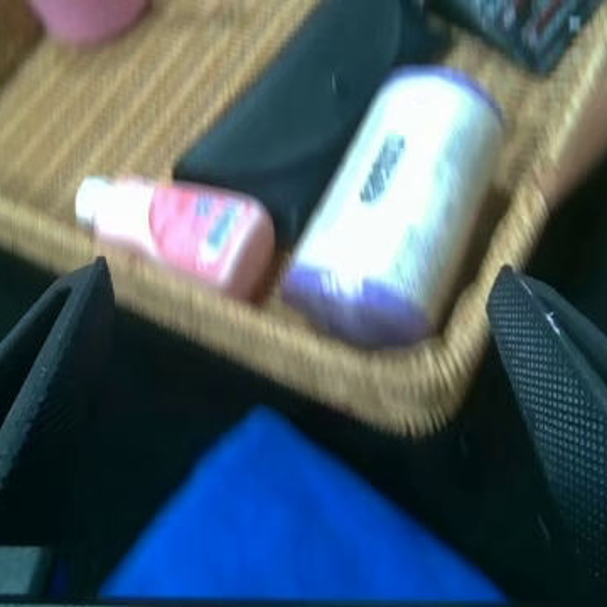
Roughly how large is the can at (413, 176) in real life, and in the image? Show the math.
Actual size ~ 12.5 cm
Edge pixels: (344, 338), (458, 73)
Apparent size = sqrt((458 - 344)**2 + (338 - 73)**2) = 288 px
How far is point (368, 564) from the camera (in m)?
0.20
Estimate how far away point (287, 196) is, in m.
0.28
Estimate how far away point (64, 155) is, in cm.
37.8
